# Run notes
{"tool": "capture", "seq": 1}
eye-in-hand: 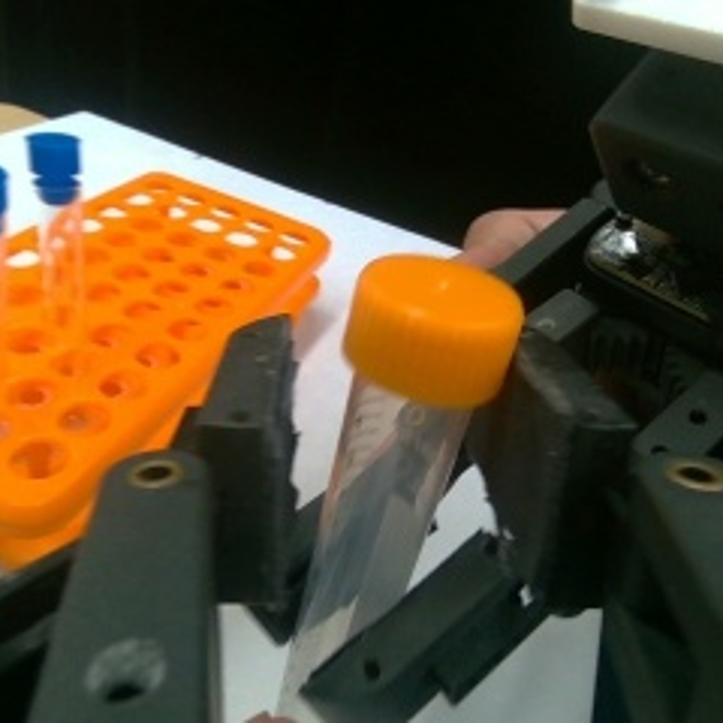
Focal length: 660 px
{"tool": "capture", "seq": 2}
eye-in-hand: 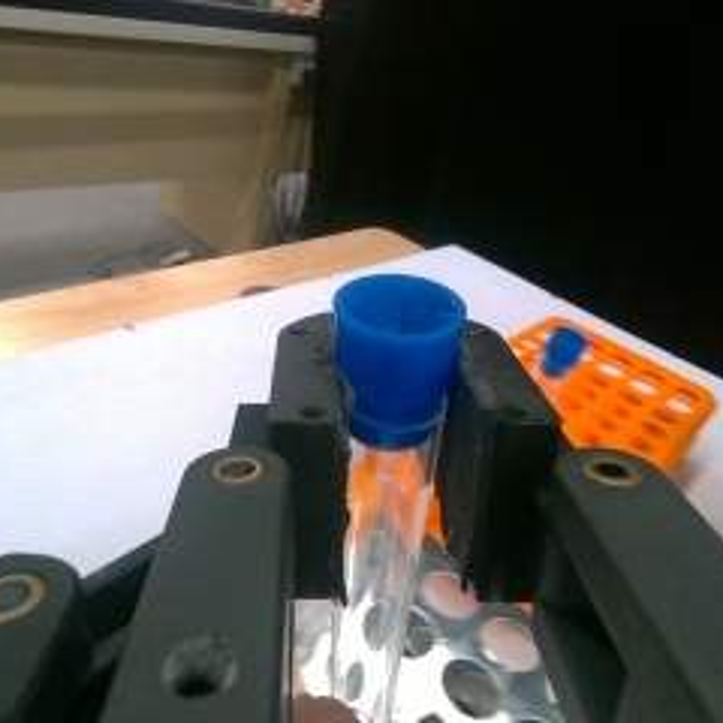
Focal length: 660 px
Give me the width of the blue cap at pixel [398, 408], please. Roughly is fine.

2 centimetres

